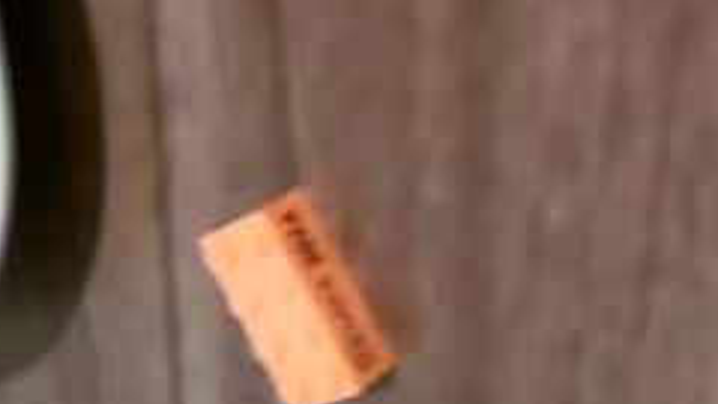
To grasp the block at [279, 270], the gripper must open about 2 centimetres.
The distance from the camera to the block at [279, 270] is 17 centimetres.
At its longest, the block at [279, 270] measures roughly 3 centimetres.
